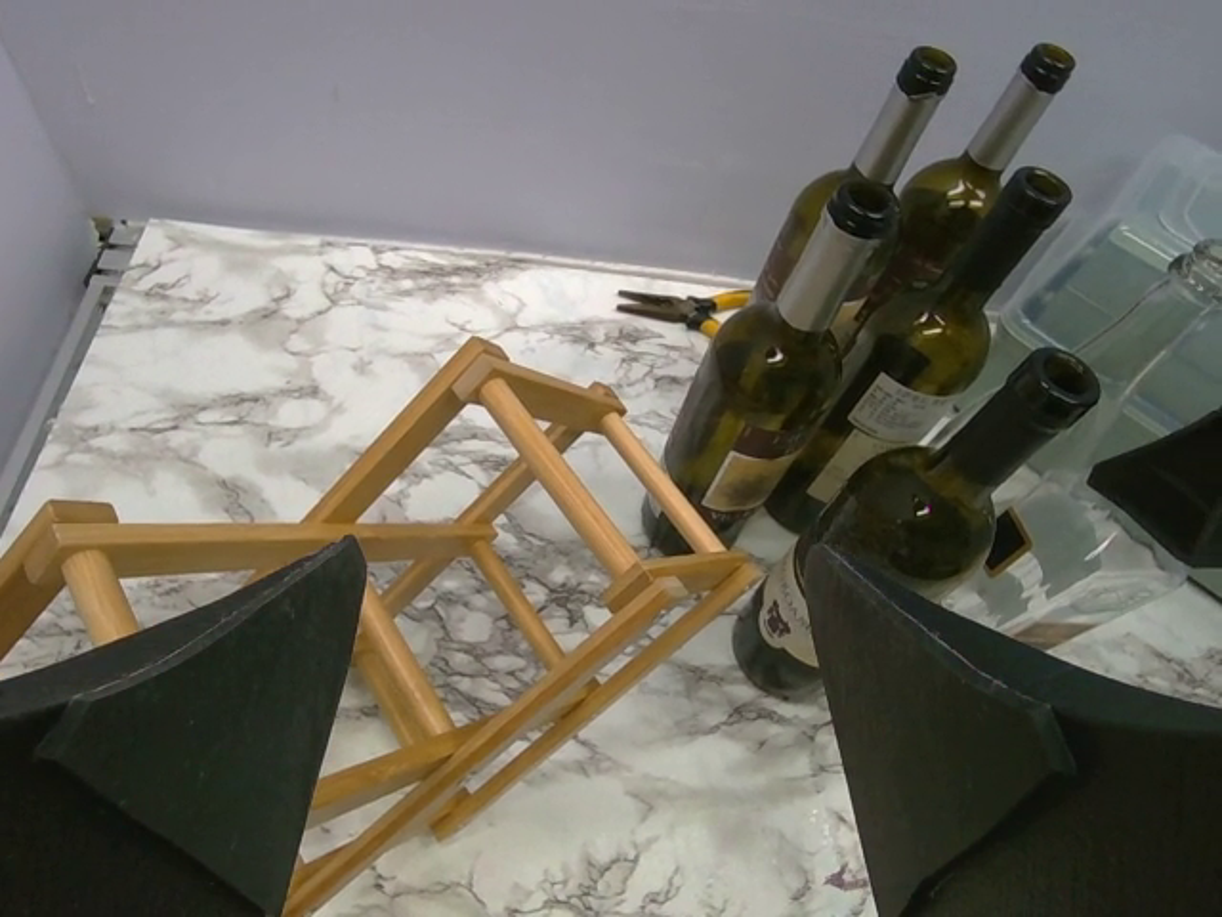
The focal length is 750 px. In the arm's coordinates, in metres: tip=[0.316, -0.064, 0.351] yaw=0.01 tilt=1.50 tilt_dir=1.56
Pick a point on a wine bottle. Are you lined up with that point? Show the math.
Wine bottle: at (923, 348)
Where the gripper would land, going straight down: (485, 845)
Error right in the image: about 0.207 m
Error up in the image: about 0.223 m
Image right, in the arm's axes = (cos(yaw), sin(yaw)) = (cos(0.01), sin(0.01)) = (1.000, 0.010)
Image up, in the arm's axes = (-sin(yaw), cos(yaw)) = (-0.010, 1.000)
Move = error right * image right + error up * image up = 0.207 * (1.000, 0.010) + 0.223 * (-0.010, 1.000) = (0.205, 0.225) m
Goal = tip + move = (0.316, -0.064) + (0.205, 0.225) = (0.521, 0.161) m
Distance to move = sqrt(0.205^2 + 0.225^2) = 0.304 m
Lined up (within 0.02 m)? 0.304 >= 0.02, so no
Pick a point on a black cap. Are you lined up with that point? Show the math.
Black cap: at (927, 75)
Where the gripper would land, going straight down: (485, 845)
Error right in the image: about 0.185 m
Error up in the image: about 0.333 m
Image right, in the arm's axes = (cos(yaw), sin(yaw)) = (cos(0.01), sin(0.01)) = (1.000, 0.010)
Image up, in the arm's axes = (-sin(yaw), cos(yaw)) = (-0.010, 1.000)
Move = error right * image right + error up * image up = 0.185 * (1.000, 0.010) + 0.333 * (-0.010, 1.000) = (0.182, 0.335) m
Goal = tip + move = (0.316, -0.064) + (0.182, 0.335) = (0.498, 0.271) m
Distance to move = sqrt(0.182^2 + 0.335^2) = 0.381 m
Lined up (within 0.02 m)? 0.381 >= 0.02, so no
